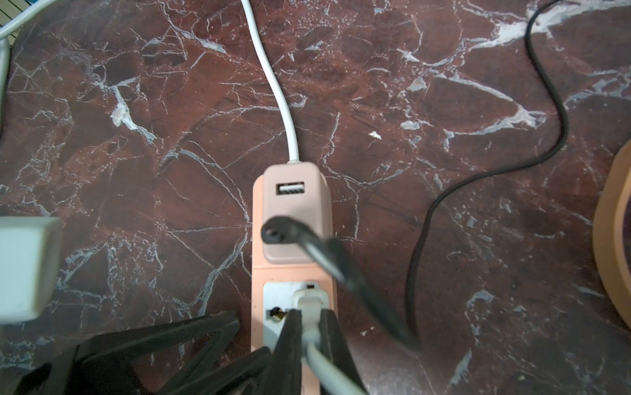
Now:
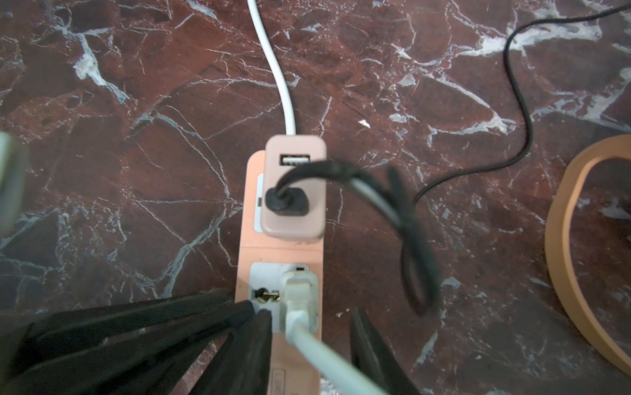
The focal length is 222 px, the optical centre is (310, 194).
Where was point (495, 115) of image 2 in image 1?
[520, 108]
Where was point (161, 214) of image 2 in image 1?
[191, 242]
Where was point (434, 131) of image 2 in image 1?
[450, 135]
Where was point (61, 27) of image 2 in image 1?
[99, 82]
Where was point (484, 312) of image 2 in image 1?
[525, 328]
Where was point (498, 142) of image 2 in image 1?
[526, 137]
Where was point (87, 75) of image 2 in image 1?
[121, 122]
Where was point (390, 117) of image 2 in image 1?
[402, 125]
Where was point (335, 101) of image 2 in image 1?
[343, 116]
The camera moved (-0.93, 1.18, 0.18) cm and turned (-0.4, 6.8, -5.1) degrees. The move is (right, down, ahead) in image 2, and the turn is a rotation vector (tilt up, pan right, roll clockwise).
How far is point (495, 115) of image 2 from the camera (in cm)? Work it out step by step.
Same point in image 1: (520, 108)
Lens distortion: small
With the camera's turn undone = (520, 108) rotated by (0.4, -6.8, 5.1) degrees = (481, 131)
Shift in y = 131 - 115 = 16 px
Pixels from centre = 131 - 194 = -63 px
Depth = (focal length * move down - pixels from centre * move ahead) / shift = (222 * 1.18 - (-63) * 0.18) / 16 = (261.96 - (-11.34)) / 16 = 273.3 / 16 = 17.1 cm
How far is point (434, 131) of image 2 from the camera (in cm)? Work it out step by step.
Same point in image 1: (450, 135)
Lens distortion: small
With the camera's turn undone = (450, 135) rotated by (0.4, -6.8, 5.1) degrees = (420, 148)
Shift in y = 148 - 131 = 17 px
Pixels from centre = 148 - 194 = -46 px
Depth = (focal length * move down - pixels from centre * move ahead) / shift = (222 * 1.18 - (-46) * 0.18) / 17 = (261.96 - (-8.28)) / 17 = 270.24 / 17 = 15.9 cm
